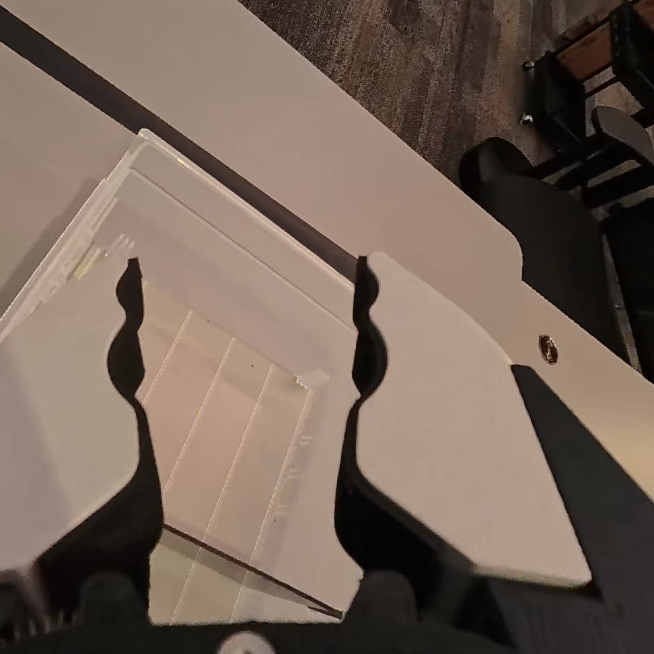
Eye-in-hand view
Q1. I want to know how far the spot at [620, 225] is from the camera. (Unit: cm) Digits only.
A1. 134.9

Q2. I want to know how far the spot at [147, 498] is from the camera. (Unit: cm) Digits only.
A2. 7.4

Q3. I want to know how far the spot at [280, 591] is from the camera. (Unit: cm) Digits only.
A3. 34.1

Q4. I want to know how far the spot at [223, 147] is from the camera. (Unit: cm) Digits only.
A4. 38.9

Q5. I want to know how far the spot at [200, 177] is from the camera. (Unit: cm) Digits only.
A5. 24.8

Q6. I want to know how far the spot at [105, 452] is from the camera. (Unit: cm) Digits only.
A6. 7.4

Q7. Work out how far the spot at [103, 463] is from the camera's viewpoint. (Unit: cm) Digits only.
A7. 7.3

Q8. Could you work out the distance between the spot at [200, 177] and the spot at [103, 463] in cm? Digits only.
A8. 20.0

